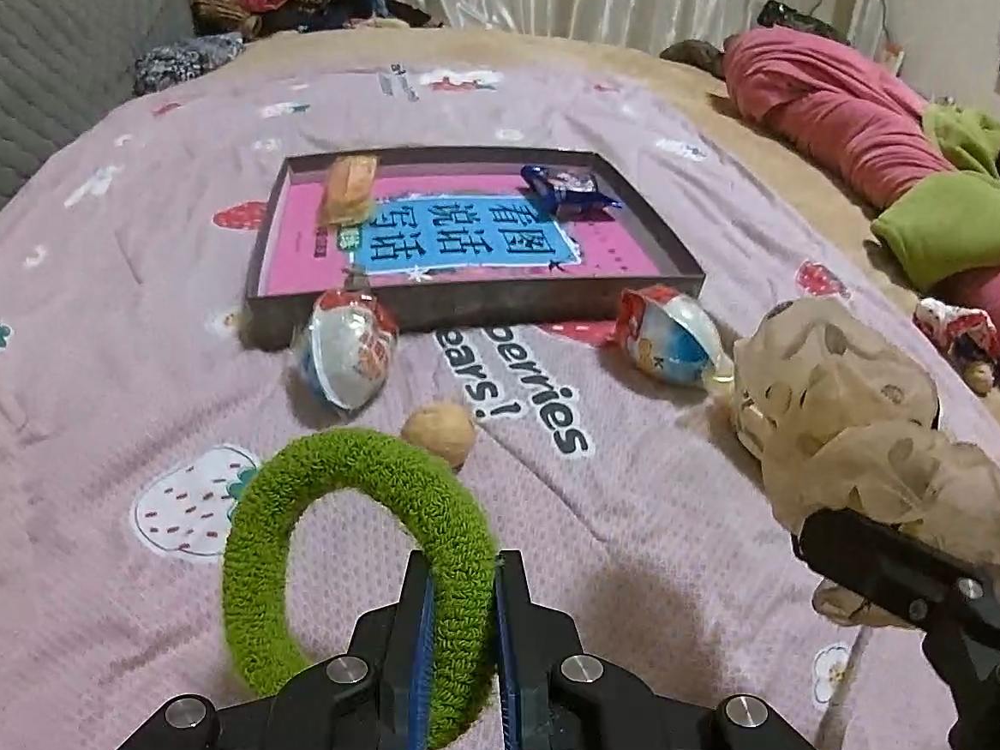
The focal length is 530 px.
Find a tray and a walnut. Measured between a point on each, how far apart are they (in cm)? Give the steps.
Tray: at (479, 305), depth ≈ 31.9 cm
Walnut: at (440, 434), depth ≈ 23.6 cm
Difference in the image plane ≈ 8.0 cm
Depth difference = 31.9 − 23.6 = 8.3 cm
Distance = √(difference in the image plane² + depth difference²) = √(8.0² + 8.3²) = 11.5 cm
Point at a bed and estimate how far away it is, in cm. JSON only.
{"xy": [50, 391], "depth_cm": 25.4}
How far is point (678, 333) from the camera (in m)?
0.264
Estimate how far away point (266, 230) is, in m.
0.348
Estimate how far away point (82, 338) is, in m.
0.288
